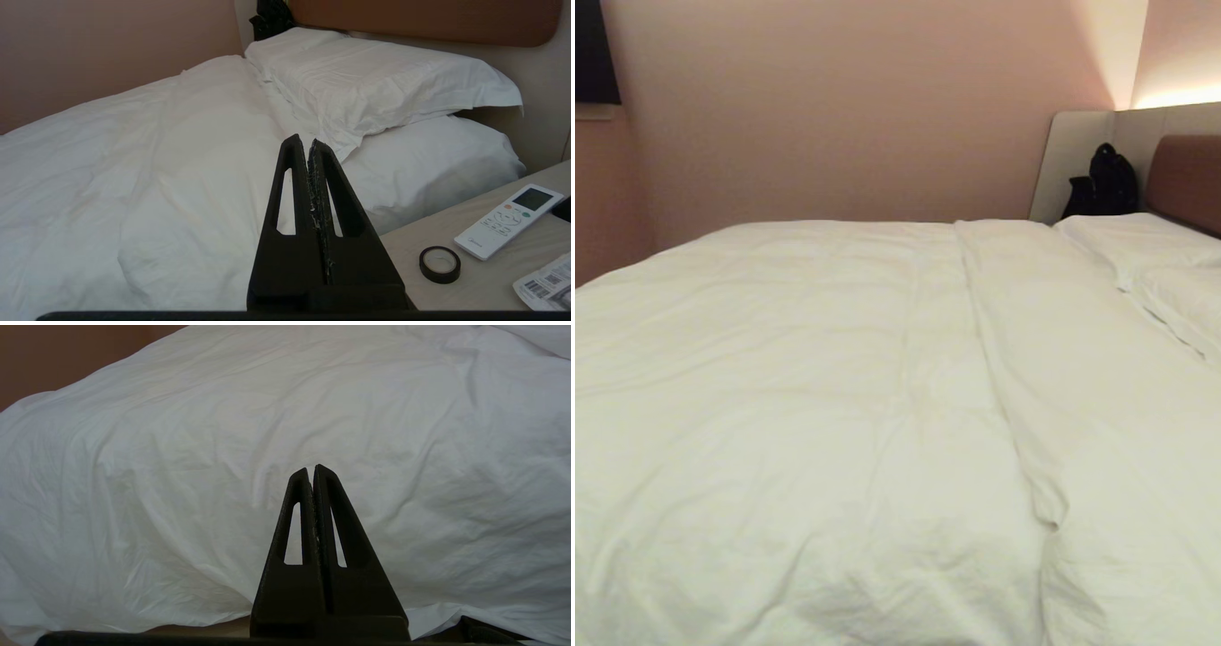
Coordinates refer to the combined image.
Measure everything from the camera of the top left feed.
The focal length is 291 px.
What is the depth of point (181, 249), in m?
0.449
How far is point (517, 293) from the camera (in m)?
0.360
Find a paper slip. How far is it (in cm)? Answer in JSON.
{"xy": [546, 285], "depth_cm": 35.9}
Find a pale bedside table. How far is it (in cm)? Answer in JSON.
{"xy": [476, 280], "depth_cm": 40.2}
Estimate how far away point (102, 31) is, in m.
2.259
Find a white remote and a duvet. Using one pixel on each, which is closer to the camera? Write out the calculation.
White remote: pixel (508, 221), depth ≈ 44.7 cm
Duvet: pixel (156, 155), depth ≈ 70.8 cm
Compare the depths: 44.7 < 70.8
Answer: white remote
